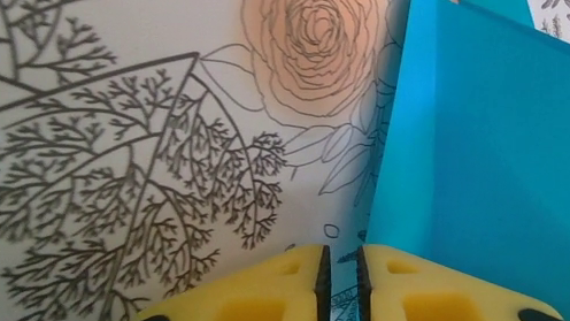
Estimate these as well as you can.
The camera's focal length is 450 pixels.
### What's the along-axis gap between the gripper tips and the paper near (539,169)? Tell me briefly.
Estimated 1.9 centimeters.

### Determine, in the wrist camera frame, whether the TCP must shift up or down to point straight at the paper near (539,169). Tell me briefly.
That's a move up.

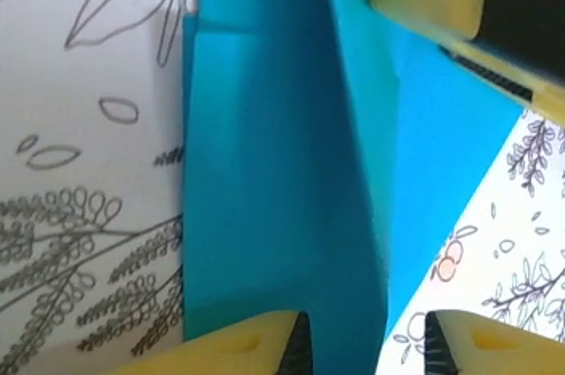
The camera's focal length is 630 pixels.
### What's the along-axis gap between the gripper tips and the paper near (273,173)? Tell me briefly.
Estimated 1.3 centimeters.

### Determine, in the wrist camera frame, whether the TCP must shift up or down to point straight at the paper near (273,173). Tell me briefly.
That's a move up.

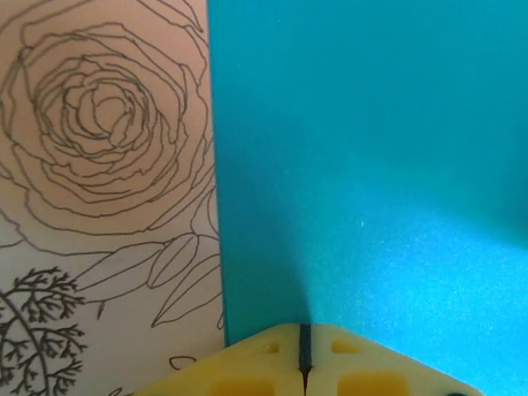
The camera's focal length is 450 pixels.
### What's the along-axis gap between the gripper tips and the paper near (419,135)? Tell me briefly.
Estimated 2.3 centimeters.

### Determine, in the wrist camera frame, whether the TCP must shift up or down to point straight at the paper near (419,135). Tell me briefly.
That's a move up.

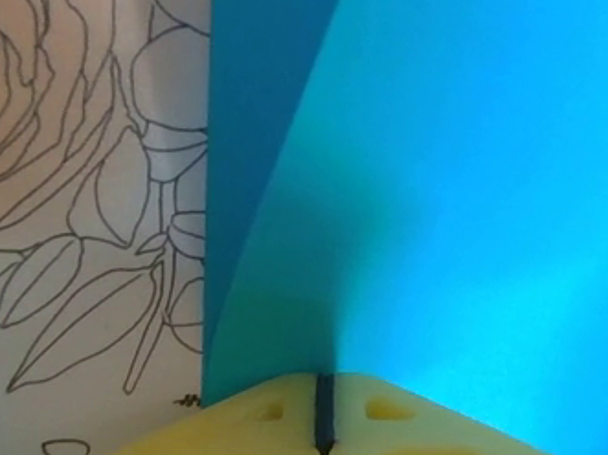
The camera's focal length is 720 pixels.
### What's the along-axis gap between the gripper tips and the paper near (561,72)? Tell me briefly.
Estimated 2.5 centimeters.

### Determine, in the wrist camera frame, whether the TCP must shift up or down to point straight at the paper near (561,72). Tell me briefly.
That's a move up.

